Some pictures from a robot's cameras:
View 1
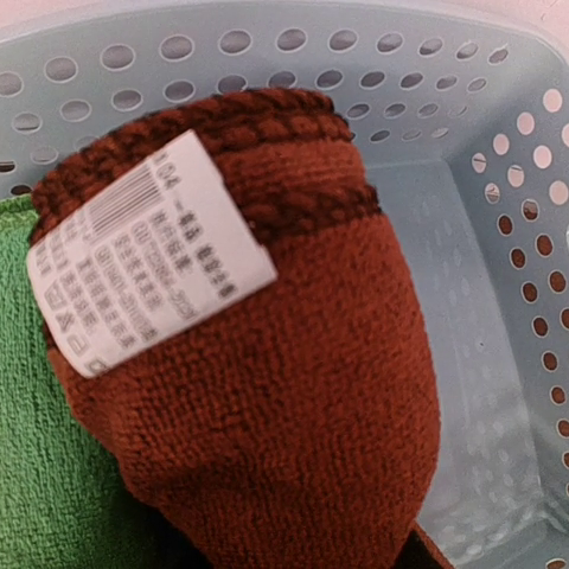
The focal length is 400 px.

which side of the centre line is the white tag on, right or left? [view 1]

Left

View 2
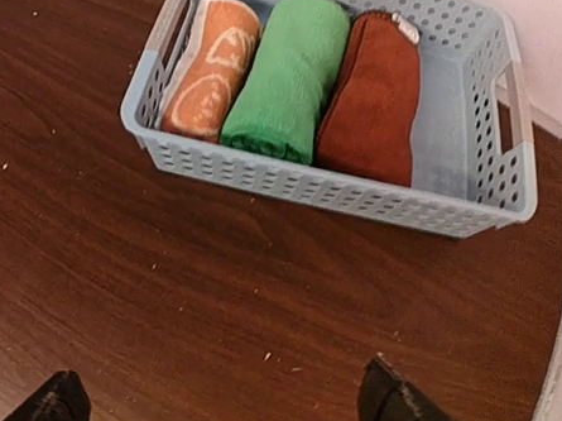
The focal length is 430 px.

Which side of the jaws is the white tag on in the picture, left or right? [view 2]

Right

